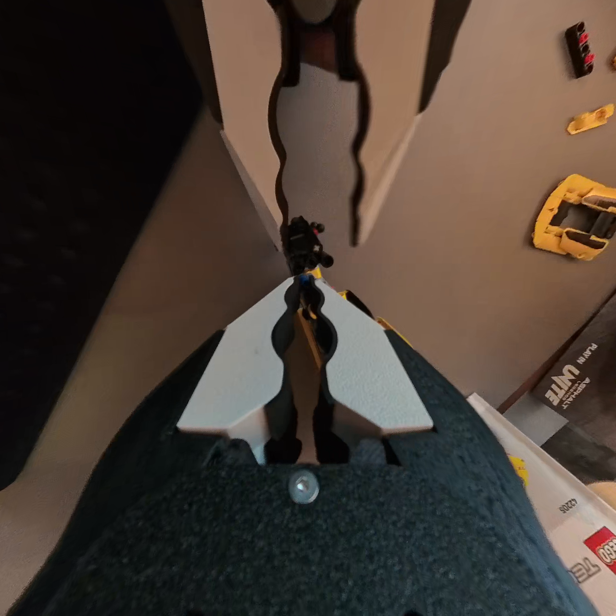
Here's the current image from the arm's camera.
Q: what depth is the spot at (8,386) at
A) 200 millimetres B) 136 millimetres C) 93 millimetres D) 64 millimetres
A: A)
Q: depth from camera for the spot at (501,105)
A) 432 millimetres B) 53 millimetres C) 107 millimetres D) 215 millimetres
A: D)
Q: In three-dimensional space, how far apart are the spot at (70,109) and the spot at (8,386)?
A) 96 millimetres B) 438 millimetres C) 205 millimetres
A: C)
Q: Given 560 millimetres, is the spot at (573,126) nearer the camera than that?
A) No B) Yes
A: B)
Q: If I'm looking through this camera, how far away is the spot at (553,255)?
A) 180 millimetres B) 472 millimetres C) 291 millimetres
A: C)
